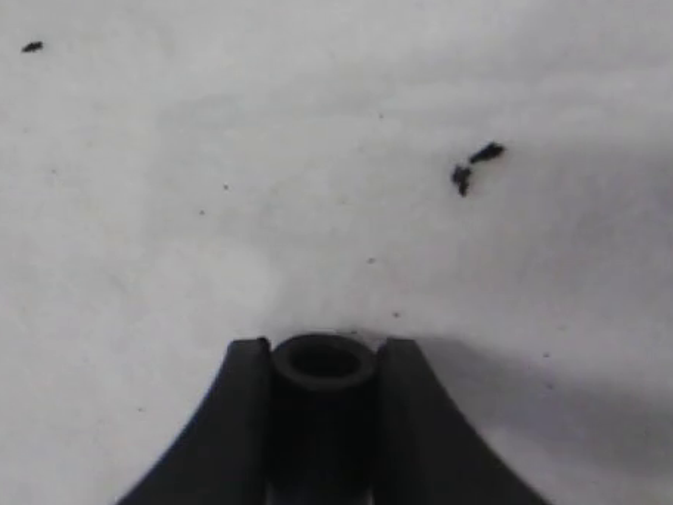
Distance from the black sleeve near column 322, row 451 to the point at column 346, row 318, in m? 0.027 metres
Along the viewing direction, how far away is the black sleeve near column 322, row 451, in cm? 10.9 centimetres
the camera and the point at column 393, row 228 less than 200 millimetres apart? Yes
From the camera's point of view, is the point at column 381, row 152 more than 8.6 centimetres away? Yes
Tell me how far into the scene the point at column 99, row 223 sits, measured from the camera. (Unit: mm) 137 millimetres
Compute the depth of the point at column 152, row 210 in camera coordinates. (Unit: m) 0.133 metres
